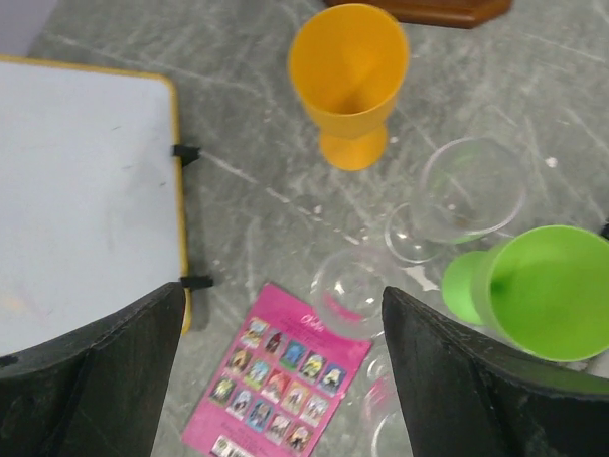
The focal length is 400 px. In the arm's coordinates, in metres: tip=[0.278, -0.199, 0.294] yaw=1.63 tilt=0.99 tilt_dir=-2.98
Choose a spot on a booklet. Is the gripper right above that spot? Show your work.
Booklet: pixel (285, 372)
Where the gripper would land: (334, 291)
Error right in the picture ~ -0.053 m
Error up in the picture ~ -0.086 m
Picture right, in the arm's axes = (cos(yaw), sin(yaw)) = (cos(1.63), sin(1.63)) = (-0.059, 0.998)
Picture up, in the arm's axes = (-sin(yaw), cos(yaw)) = (-0.998, -0.059)
Move = error right * picture right + error up * picture up = -0.053 * (-0.059, 0.998) + (-0.086) * (-0.998, -0.059) = (0.089, -0.048) m
New position = tip + move = (0.278, -0.199) + (0.089, -0.048) = (0.367, -0.247) m
Length of the move = sqrt(0.089**2 + (-0.048)**2) = 0.101 m
Lined up (within 0.02 m)? 0.101 >= 0.02, so no
